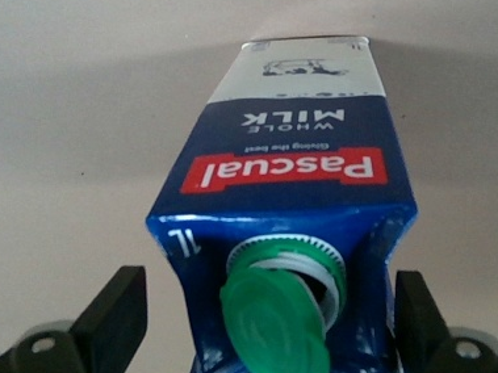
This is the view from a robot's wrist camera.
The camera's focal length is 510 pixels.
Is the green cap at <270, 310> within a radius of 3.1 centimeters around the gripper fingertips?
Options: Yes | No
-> No
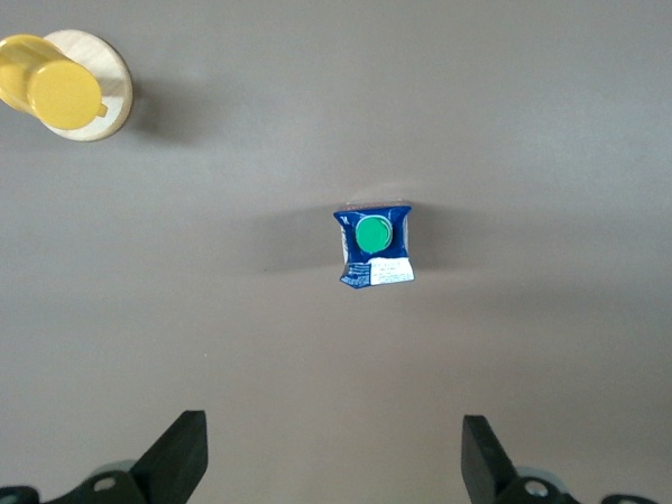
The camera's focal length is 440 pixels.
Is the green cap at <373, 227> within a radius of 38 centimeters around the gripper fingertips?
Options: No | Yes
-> Yes
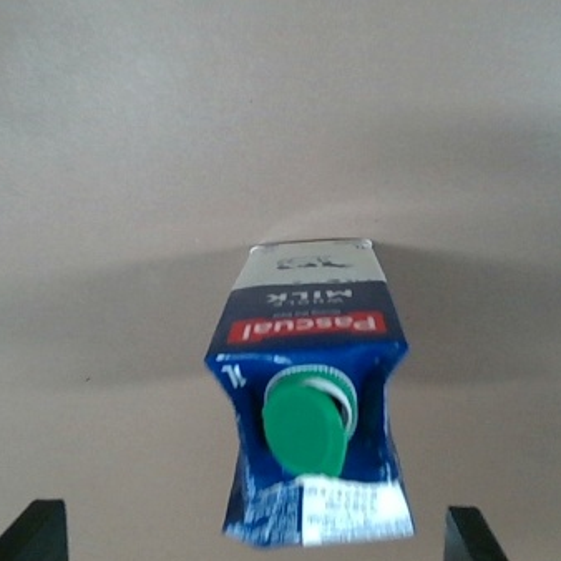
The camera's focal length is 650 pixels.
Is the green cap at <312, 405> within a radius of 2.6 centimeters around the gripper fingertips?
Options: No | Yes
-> No
